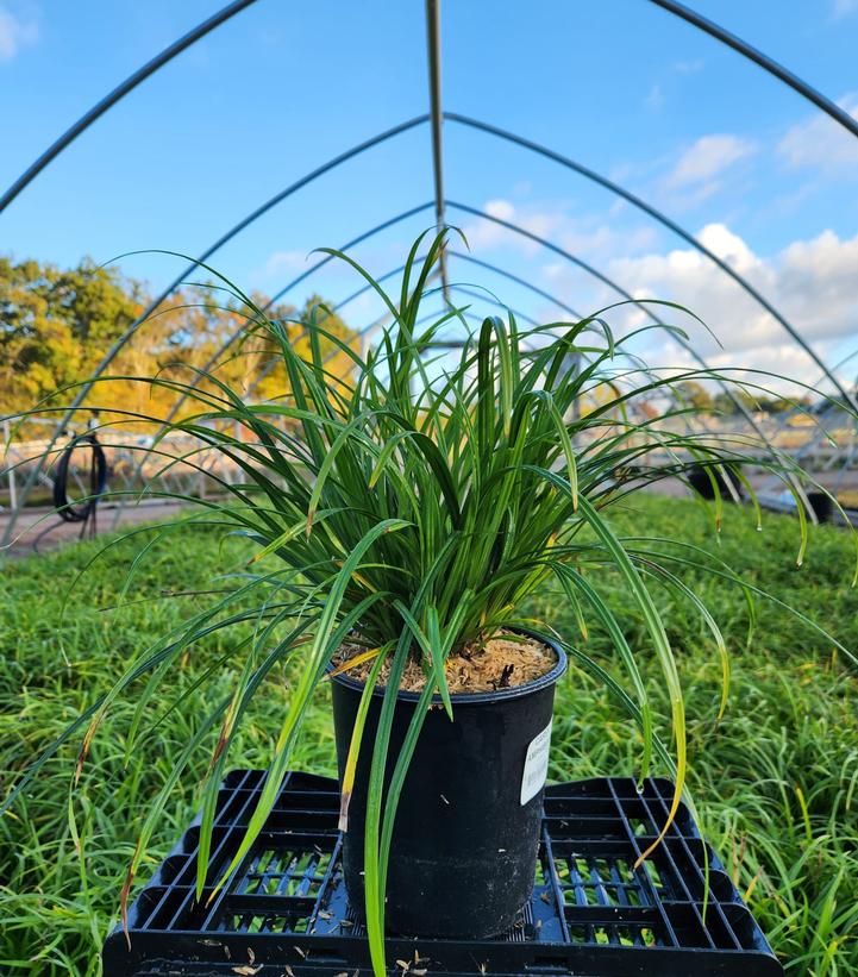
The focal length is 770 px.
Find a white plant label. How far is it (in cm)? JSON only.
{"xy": [536, 765], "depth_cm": 53.1}
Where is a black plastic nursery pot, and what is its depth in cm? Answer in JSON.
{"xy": [456, 807], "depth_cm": 50.0}
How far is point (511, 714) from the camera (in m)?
0.504
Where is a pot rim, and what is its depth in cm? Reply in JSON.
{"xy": [483, 694], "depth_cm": 48.9}
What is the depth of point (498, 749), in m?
0.503
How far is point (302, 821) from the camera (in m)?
0.623
